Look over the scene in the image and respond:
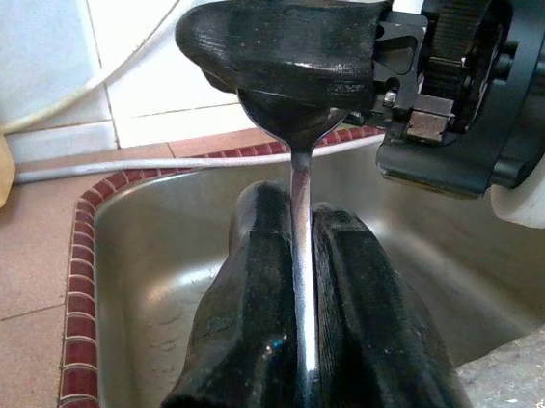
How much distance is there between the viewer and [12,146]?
417mm

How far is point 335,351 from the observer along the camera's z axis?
2.47 inches

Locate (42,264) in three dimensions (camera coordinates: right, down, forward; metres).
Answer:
(-0.162, 0.043, 0.272)

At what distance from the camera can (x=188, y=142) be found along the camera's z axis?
0.484 meters

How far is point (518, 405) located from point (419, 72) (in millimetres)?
130

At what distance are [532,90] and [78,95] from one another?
43.6 cm

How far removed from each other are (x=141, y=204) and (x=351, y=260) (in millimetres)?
367

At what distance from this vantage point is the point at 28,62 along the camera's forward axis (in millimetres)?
392

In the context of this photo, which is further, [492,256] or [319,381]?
[492,256]

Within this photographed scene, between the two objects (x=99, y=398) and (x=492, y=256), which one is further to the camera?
(x=492, y=256)

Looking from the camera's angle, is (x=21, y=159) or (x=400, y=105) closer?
(x=400, y=105)

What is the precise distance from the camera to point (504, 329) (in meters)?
0.404

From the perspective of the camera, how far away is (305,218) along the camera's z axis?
0.090 m

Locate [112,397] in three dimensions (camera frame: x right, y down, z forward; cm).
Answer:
(-8.6, 10.4, 21.0)

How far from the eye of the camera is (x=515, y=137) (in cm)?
9.9

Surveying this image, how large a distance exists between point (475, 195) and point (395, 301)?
0.064 metres

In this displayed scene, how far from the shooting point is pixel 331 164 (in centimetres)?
49.0

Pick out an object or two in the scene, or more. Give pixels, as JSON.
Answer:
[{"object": "shiny spoon", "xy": [298, 252]}]
